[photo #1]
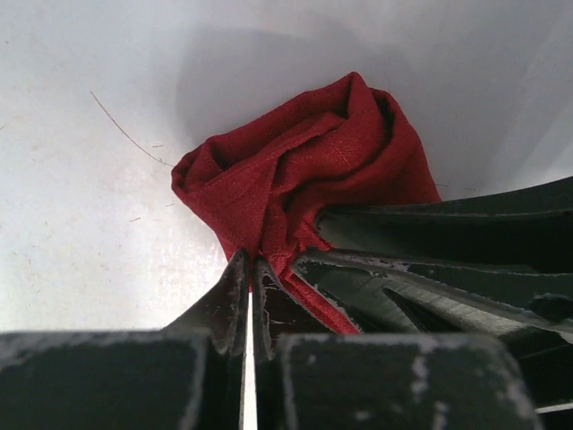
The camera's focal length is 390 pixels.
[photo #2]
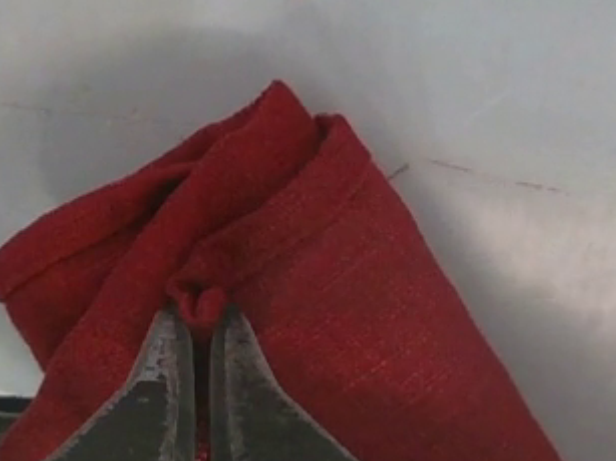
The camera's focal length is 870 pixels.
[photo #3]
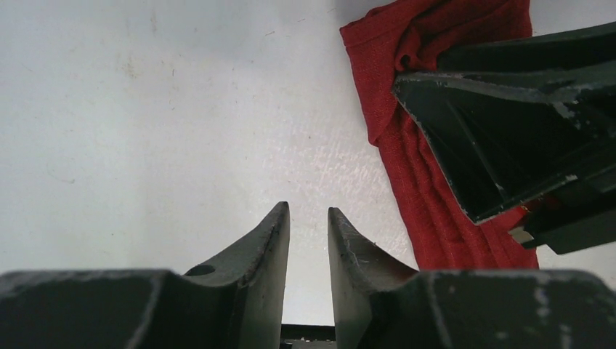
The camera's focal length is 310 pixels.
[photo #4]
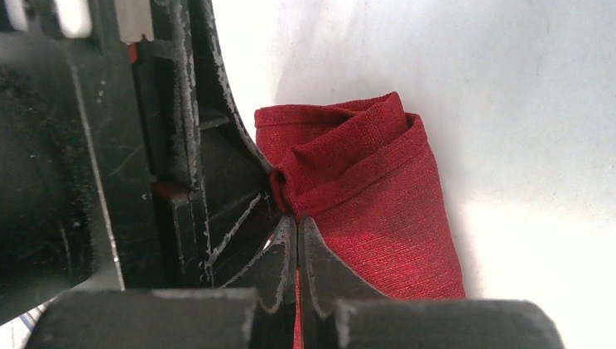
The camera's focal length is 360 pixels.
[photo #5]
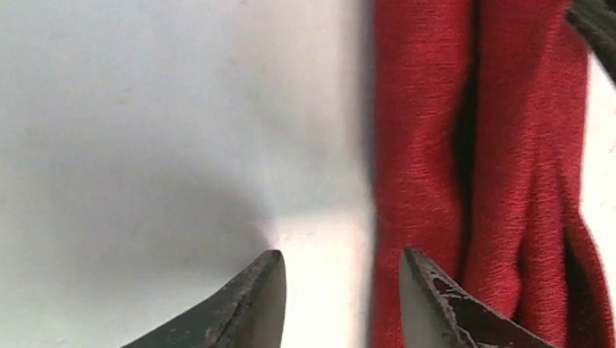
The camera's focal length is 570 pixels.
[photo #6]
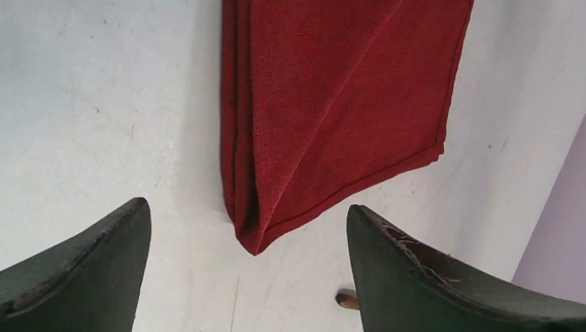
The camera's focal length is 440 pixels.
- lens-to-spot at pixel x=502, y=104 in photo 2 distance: 152 millimeters
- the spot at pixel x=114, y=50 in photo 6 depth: 179 millimeters
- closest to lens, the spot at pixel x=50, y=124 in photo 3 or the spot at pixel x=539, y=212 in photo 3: The spot at pixel x=539, y=212 in photo 3
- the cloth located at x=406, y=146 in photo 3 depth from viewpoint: 199 millimeters
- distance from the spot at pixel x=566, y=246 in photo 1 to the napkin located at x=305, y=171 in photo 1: 86 millimeters
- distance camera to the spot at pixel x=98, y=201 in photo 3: 217 millimeters
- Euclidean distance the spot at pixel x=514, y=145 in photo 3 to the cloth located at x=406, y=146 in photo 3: 79 millimeters
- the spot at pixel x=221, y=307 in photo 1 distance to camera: 89 millimeters
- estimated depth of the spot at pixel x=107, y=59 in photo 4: 62 millimeters
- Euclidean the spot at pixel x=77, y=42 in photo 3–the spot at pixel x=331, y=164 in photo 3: 161 millimeters
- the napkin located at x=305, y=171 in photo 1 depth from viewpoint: 135 millimeters
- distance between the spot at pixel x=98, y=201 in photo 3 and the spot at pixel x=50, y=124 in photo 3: 59 millimeters
